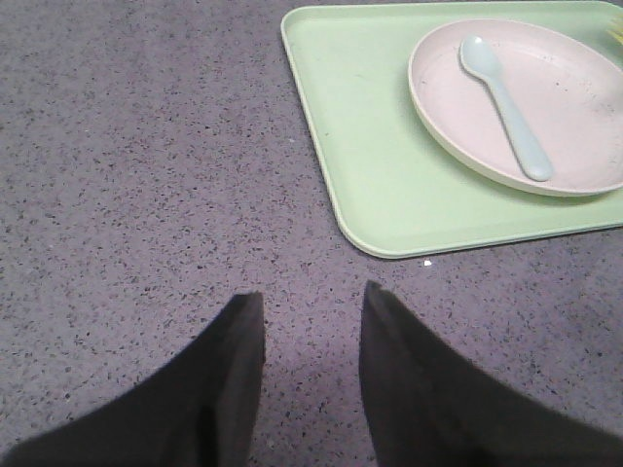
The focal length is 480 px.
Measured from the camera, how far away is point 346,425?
0.820 feet

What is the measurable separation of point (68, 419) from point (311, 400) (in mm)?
120

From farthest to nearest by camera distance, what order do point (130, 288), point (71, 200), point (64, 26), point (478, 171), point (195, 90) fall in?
1. point (64, 26)
2. point (195, 90)
3. point (478, 171)
4. point (71, 200)
5. point (130, 288)

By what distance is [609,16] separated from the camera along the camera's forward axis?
1.661 feet

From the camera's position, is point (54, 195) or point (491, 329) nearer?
point (491, 329)

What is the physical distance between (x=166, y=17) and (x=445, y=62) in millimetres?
251

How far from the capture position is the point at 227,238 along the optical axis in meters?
0.305

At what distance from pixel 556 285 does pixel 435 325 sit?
0.091 m

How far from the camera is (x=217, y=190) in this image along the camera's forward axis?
1.072ft

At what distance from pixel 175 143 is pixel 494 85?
265mm

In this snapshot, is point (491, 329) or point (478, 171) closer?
point (491, 329)

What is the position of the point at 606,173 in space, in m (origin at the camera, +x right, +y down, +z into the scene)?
(0.222, -0.029, 0.363)

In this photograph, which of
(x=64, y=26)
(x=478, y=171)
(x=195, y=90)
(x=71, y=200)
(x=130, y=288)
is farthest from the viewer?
(x=64, y=26)

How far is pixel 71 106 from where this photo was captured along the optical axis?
0.355 meters

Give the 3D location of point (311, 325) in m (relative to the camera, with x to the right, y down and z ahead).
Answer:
(-0.001, 0.066, 0.278)

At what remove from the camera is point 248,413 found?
9.8 cm

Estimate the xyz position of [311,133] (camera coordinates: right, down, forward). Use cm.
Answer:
(0.0, -5.8, 35.2)

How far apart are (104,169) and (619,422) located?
1.144ft

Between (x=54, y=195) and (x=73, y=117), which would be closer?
(x=54, y=195)

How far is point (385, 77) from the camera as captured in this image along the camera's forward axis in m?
0.414

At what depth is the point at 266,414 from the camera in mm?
248

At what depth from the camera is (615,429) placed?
10.34 inches

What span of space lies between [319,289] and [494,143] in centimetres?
18.9
